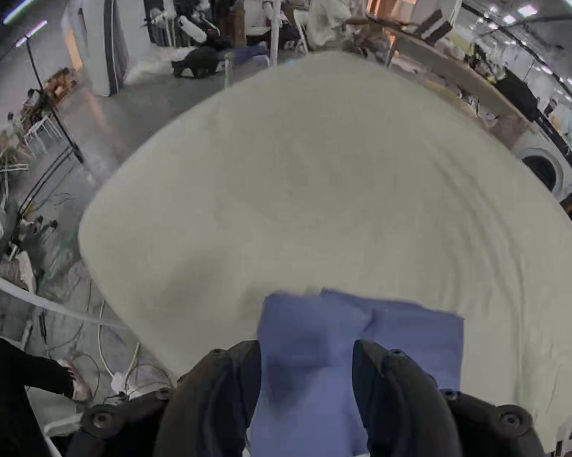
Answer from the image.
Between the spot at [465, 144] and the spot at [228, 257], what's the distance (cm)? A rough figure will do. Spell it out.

Sixty-three centimetres.

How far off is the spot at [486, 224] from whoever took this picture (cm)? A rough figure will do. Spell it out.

Twenty-seven centimetres.

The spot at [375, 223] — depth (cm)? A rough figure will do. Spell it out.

Twenty-five centimetres.

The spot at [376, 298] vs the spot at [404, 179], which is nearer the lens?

The spot at [376, 298].

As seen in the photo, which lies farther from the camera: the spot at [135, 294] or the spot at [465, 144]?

The spot at [465, 144].

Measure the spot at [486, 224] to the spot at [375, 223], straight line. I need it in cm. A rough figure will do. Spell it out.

Twenty-five centimetres.

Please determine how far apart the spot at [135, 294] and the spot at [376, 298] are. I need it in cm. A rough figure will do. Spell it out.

Twenty-eight centimetres.

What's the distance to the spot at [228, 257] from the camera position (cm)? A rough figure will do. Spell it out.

Twenty-two centimetres.

